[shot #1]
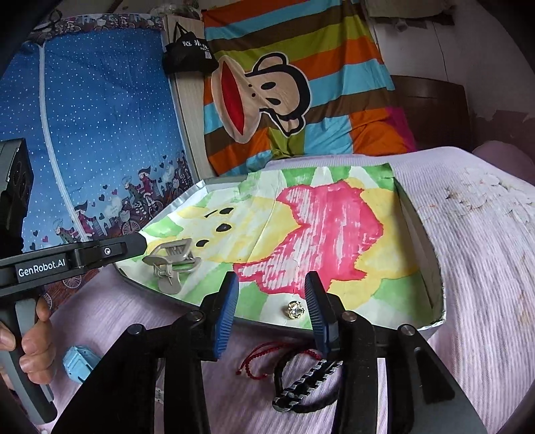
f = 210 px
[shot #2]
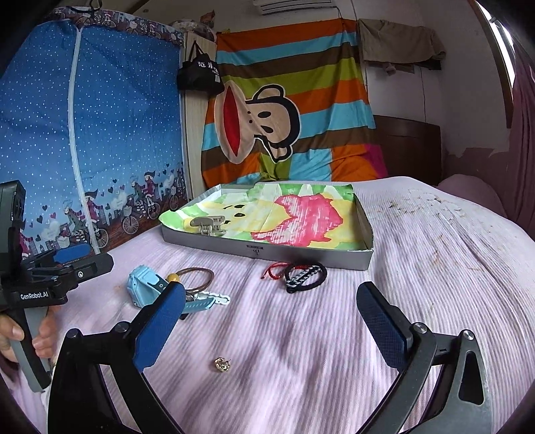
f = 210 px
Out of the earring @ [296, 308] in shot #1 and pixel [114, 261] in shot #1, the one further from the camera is the earring @ [296, 308] in shot #1.
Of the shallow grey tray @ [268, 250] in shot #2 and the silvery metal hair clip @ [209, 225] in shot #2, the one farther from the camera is the silvery metal hair clip.
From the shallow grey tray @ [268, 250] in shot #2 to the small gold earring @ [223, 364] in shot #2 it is 16.2 centimeters.
